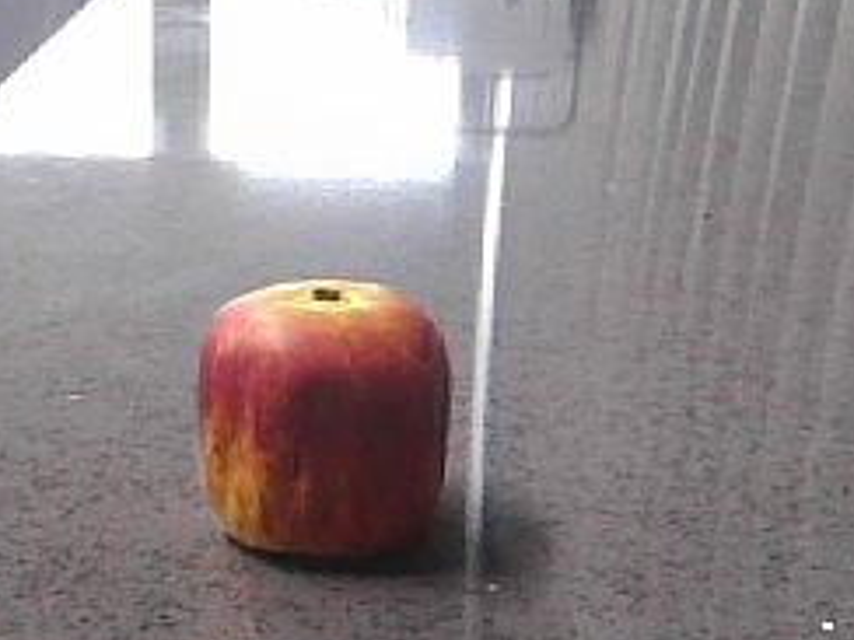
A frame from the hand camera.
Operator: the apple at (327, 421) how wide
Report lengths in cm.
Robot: roughly 6.2 centimetres
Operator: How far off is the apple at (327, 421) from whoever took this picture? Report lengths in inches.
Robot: roughly 16.4 inches
